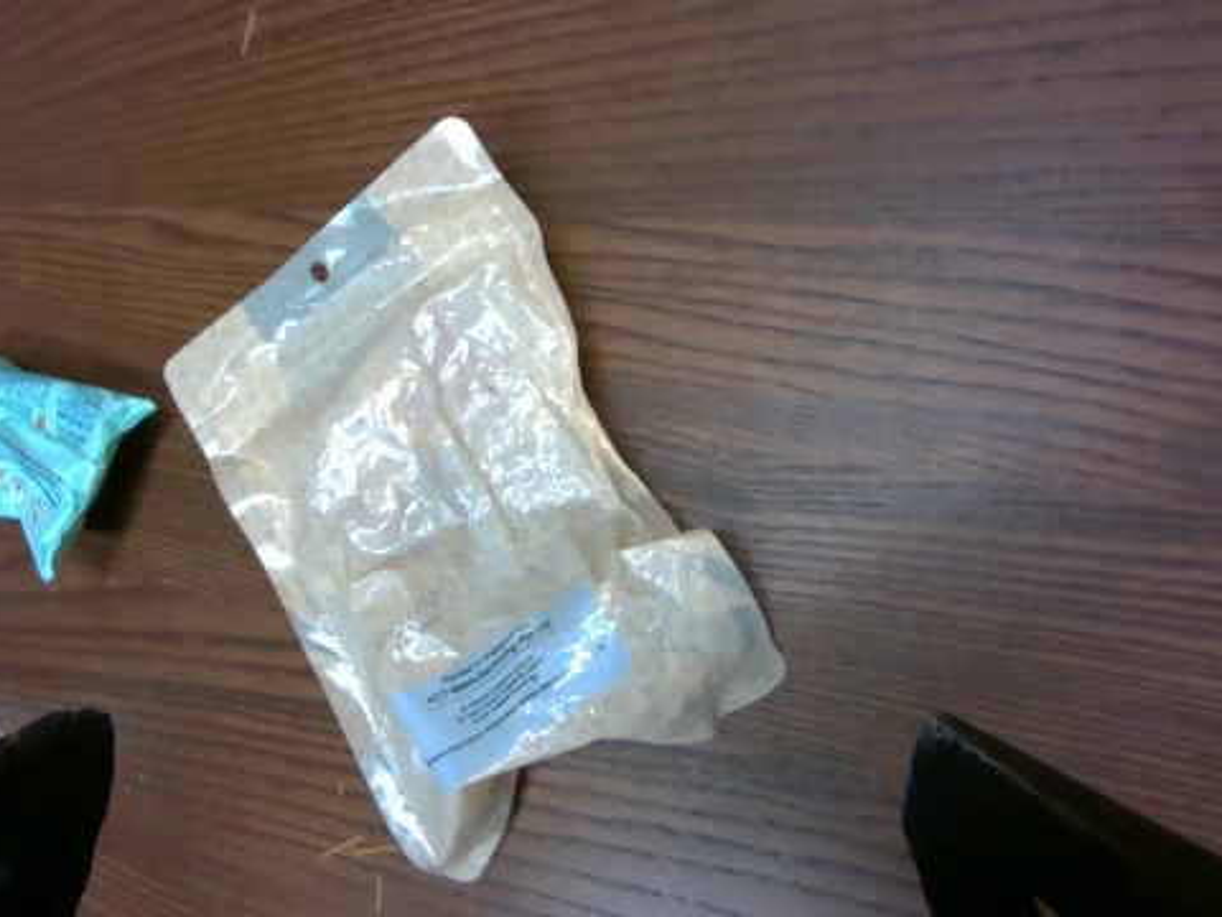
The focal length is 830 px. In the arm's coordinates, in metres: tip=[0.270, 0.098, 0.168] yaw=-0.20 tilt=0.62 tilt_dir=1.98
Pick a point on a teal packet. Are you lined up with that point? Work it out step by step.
Teal packet: at (26, 429)
Going straight down, the gripper lands at: (704, 615)
Error right in the picture ≈ -0.289 m
Error up in the picture ≈ 0.063 m
Picture right, in the arm's axes = (cos(yaw), sin(yaw)) = (cos(-0.20), sin(-0.20)) = (0.980, -0.199)
Picture up, in the arm's axes = (-sin(yaw), cos(yaw)) = (0.199, 0.980)
Move = error right × picture right + error up × picture up = -0.289 × (0.980, -0.199) + 0.063 × (0.199, 0.980) = (-0.271, 0.119) m
New position = tip + move = (0.270, 0.098) + (-0.271, 0.119) = (-0.001, 0.217) m
Distance to move = √((-0.271)² + 0.119²) = 0.296 m
Lined up (within 0.02 m)? 0.296 ≥ 0.02, so no
